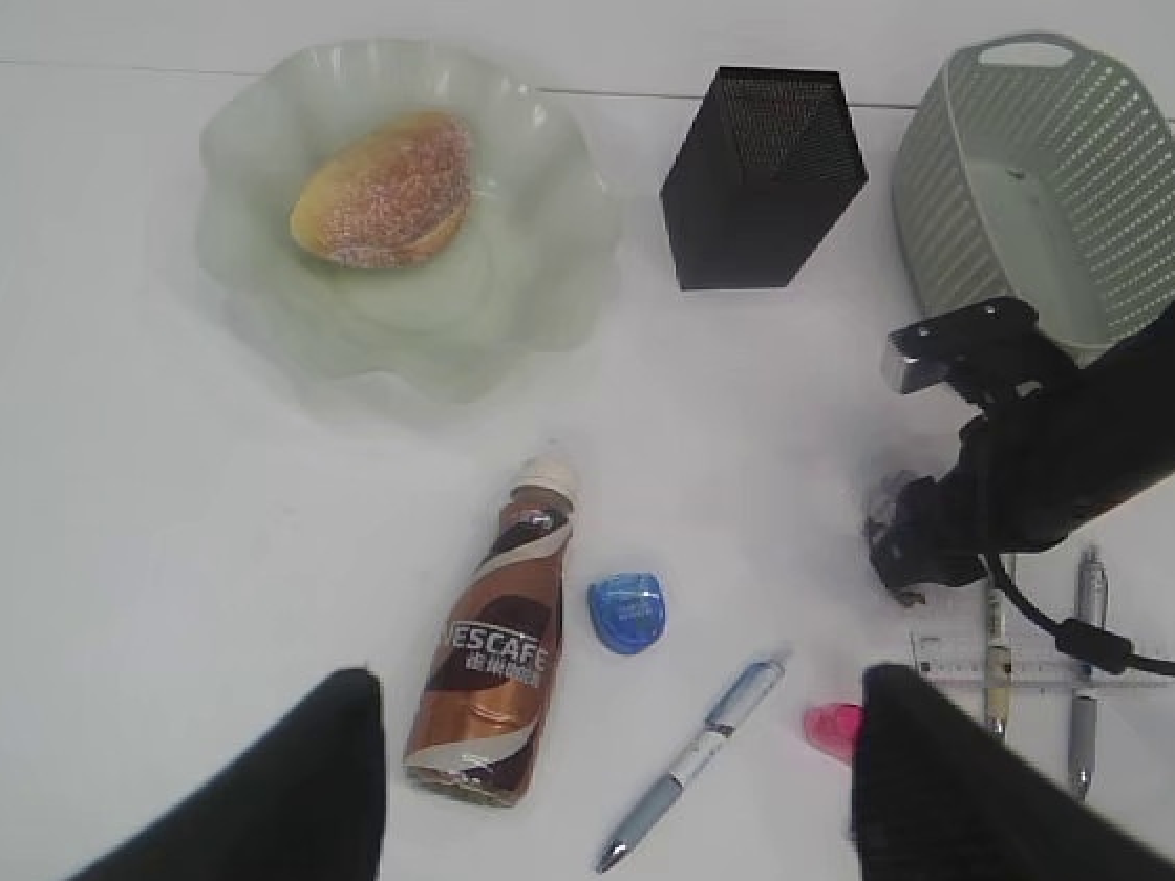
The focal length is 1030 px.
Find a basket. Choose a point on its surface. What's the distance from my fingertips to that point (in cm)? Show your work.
Where the fingertips would meet: at (623, 739), depth ≈ 12.0 cm
Basket: at (1043, 187), depth ≈ 71.3 cm
Ahead = object depth − fingertip depth = 71.3 − 12.0 = 59.3 cm
Right of the fingertips ≈ 29.9 cm
Down from the fingertips ≈ -22.4 cm
Straight-line distance = √(ahead² + right² + down²) = √(59.3² + 29.9² + (-22.4)²) = 70.1 cm
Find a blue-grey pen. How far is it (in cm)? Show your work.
Position in the image: (762, 676)
Edges: (596, 868), (780, 653)
Size in pixels = √((780 − 596)² + (868 − 653)²) = 283 px
Physical size ≈ 14.6 cm
Distance = focal length × physical size ÷ size in pixels = 1030 × 14.6 ÷ 283 = 53.1 cm
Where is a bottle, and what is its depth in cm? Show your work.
Position in the image: (498, 655)
Edges: (460, 795), (545, 455)
Size in pixels = √((545 − 460)² + (795 − 455)²) = 350 px
Physical size ≈ 16.7 cm
Distance = focal length × physical size ÷ size in pixels = 1030 × 16.7 ÷ 350 = 49.1 cm
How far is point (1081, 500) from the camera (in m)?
0.421
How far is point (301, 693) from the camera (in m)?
0.488
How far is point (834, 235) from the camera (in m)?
0.661
